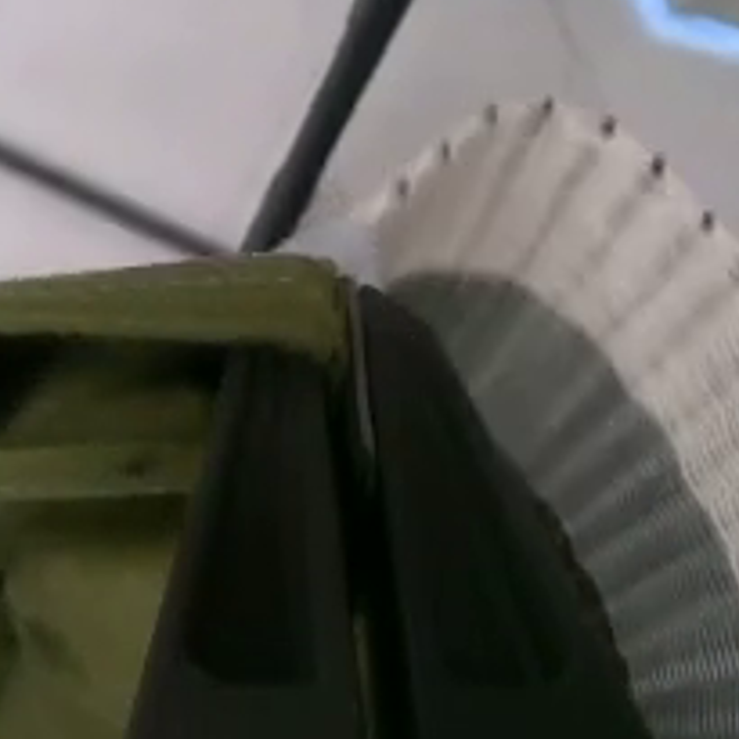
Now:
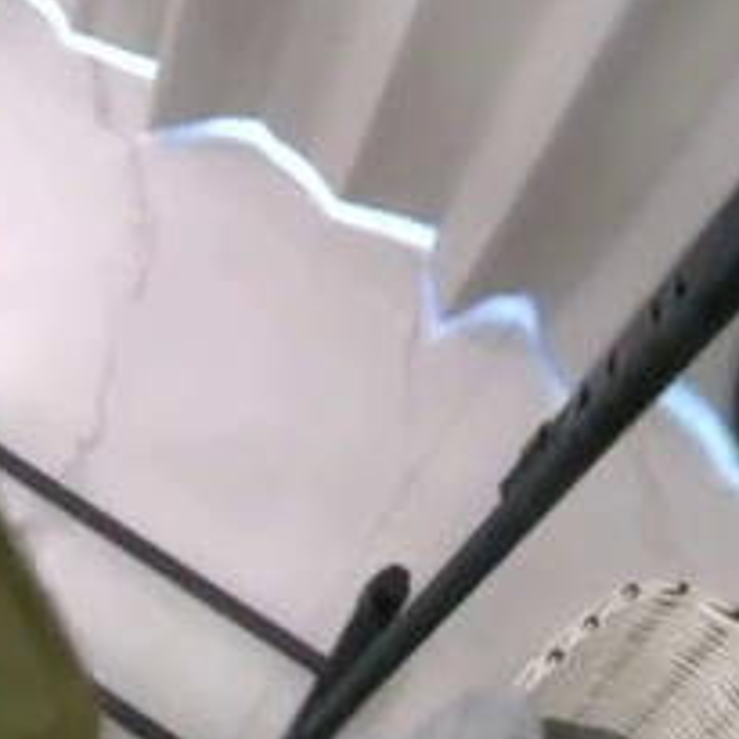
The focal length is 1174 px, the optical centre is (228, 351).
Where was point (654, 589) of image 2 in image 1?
[518, 110]
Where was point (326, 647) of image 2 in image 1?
[235, 246]
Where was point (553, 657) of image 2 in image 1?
[398, 189]
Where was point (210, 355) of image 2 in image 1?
out of view
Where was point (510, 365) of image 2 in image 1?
out of view
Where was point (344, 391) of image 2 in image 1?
out of view
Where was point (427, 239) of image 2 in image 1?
out of view
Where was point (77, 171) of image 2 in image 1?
out of view
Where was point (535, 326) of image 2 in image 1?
out of view
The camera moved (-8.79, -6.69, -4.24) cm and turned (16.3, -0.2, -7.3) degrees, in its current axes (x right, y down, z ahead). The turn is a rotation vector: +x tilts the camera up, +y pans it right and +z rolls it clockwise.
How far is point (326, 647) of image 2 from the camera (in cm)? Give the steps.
In image 1: (235, 246)
Lens distortion: small
Corrected for the turn = (235, 246) rotated by (-16.3, 0.2, 7.3) degrees = (231, 584)
Shift in x = 231 − 326 = -95 px
Pixels from centre = 231 − 228 = 3 px
Depth = (focal length × move right − pixels from centre × move ahead) / shift = (1174 × (-8.79) − 3 × (-4.24)) / (-95) = (-10319.46 − (-12.72)) / (-95) = -10306.74 / (-95) = 108.5 cm
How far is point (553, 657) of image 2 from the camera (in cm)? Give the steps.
In image 1: (398, 189)
Lens distortion: small
Corrected for the turn = (398, 189) rotated by (-16.3, 0.2, 7.3) degrees = (401, 548)
Shift in x = 401 − 553 = -152 px
Pixels from centre = 401 − 228 = 173 px
Depth = (focal length × move right − pixels from centre × move ahead) / shift = (1174 × (-8.79) − 173 × (-4.24)) / (-152) = (-10319.46 − (-733.52)) / (-152) = -9585.94 / (-152) = 63.1 cm
